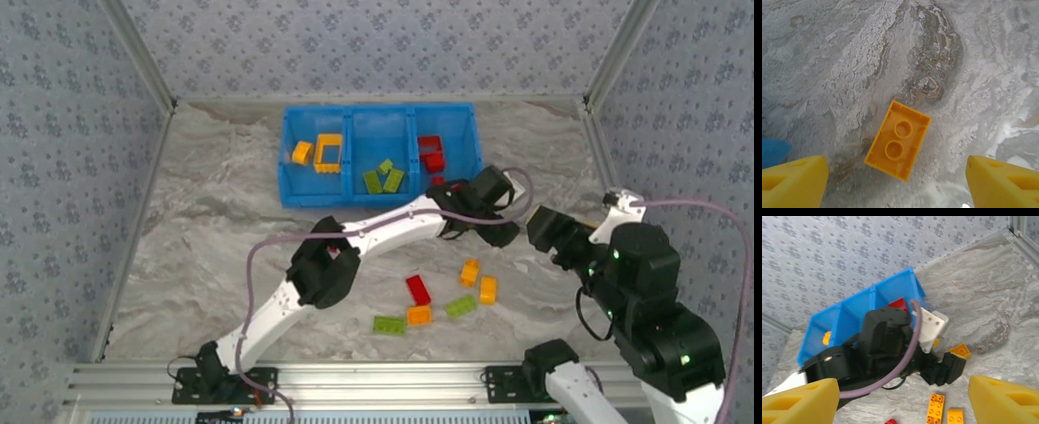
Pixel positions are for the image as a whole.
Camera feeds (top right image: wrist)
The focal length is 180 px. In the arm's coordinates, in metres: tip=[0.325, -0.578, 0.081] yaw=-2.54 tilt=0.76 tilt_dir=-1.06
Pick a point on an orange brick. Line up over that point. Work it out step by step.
Orange brick: at (898, 140)
Spot straight below the gripper: (893, 163)
Offset right in the image: about 0.004 m
Offset up in the image: about 0.017 m
Image right, in the arm's axes = (cos(yaw), sin(yaw)) = (cos(-2.54), sin(-2.54)) = (-0.824, -0.566)
Image up, in the arm's axes = (-sin(yaw), cos(yaw)) = (0.566, -0.824)
Move = offset right * image right + offset up * image up = 0.004 * (-0.824, -0.566) + 0.017 * (0.566, -0.824) = (0.006, -0.016) m
New position = tip + move = (0.325, -0.578) + (0.006, -0.016) = (0.331, -0.594) m
Distance to move = sqrt(0.006^2 + (-0.016)^2) = 0.017 m
Lined up before the move (within 0.02 m)? 0.017 < 0.02, so yes
